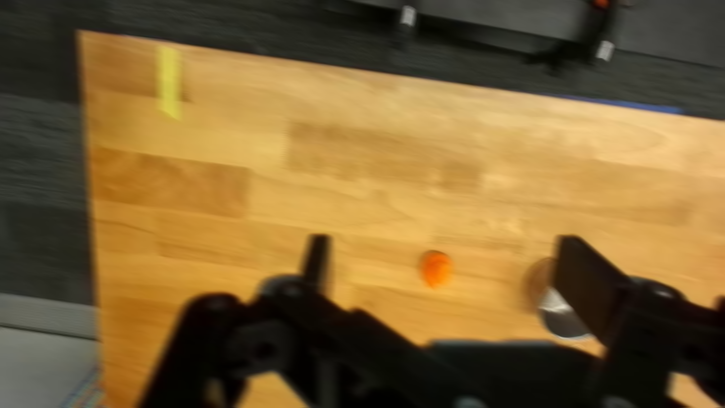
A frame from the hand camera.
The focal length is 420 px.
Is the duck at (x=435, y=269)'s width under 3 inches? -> yes
